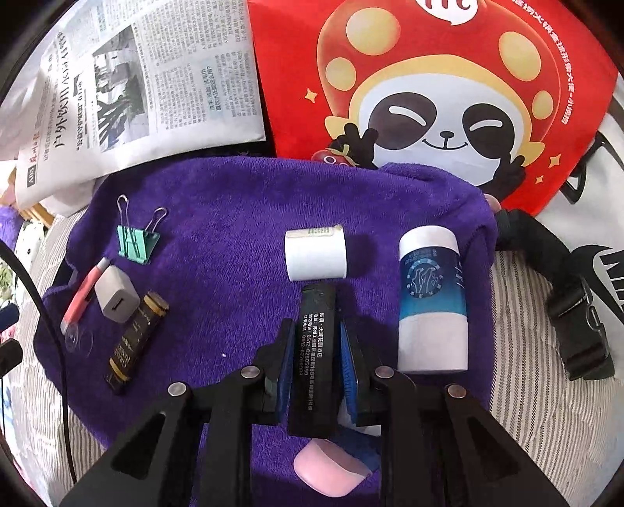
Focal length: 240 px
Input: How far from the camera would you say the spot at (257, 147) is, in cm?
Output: 15.7 centimetres
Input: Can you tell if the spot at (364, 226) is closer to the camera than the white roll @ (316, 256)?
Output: nope
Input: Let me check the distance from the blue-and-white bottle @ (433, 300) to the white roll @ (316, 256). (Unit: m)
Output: 0.062 metres
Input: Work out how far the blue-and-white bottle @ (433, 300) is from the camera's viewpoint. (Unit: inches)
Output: 3.9 inches
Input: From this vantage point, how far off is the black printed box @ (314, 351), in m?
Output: 0.109 metres
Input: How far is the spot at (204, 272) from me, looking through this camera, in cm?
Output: 14.9 centimetres
